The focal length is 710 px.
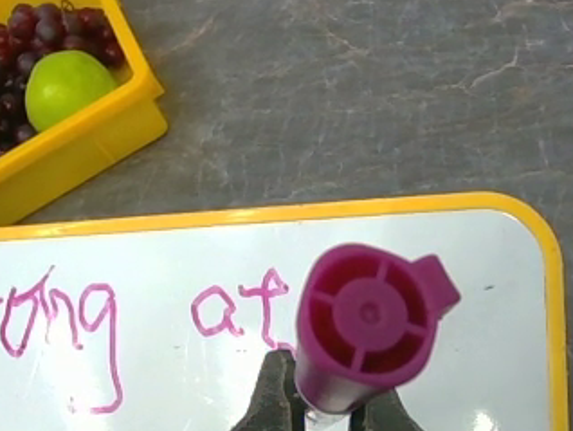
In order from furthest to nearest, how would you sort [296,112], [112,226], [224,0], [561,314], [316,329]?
[224,0] → [296,112] → [112,226] → [561,314] → [316,329]

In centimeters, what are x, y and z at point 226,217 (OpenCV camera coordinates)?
(-2.2, 0.1, 26.3)

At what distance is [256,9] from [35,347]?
427mm

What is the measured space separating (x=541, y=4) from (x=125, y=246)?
0.388m

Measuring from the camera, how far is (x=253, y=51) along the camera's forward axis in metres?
0.609

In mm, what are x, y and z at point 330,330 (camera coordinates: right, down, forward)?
(5, 12, 71)

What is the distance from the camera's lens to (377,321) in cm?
7.0

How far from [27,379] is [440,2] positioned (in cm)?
42.4

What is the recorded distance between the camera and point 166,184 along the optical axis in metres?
0.553

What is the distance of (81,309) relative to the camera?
28.3cm

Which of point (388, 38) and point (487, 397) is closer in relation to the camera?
point (487, 397)

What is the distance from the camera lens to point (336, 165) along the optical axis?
50.2cm

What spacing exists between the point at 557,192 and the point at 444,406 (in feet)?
0.780

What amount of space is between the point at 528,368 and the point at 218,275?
0.378 feet

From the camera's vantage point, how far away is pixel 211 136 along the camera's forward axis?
565mm

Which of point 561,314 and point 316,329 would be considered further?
point 561,314

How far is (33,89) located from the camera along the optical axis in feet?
1.870

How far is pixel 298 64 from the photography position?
0.579 metres

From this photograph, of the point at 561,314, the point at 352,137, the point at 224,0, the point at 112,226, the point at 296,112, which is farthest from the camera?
the point at 224,0

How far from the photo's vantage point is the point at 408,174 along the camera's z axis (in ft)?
1.557

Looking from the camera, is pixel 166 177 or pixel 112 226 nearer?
pixel 112 226

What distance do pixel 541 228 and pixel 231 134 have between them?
1.192ft

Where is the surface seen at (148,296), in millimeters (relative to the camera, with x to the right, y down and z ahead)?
(-52, 31, 273)
